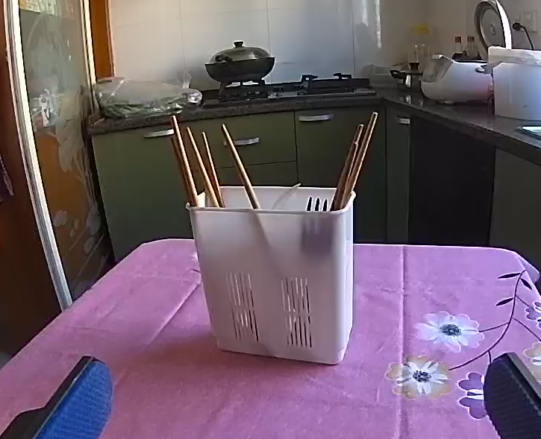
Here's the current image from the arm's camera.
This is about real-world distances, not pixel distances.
The distance from the spot at (489,139) to the spot at (349,27) is 1.48 m.
The segment joining the spot at (512,336) and the spot at (346,101) has a length of 1.59 m.
Straight-line distance, the spot at (51,205) to the spot at (324,243): 1.34 m.
Between the spot at (149,21) and the spot at (324,243), the object deeper in the scene is the spot at (149,21).
Measured from the camera, the spot at (489,139) is 1.09 m away.
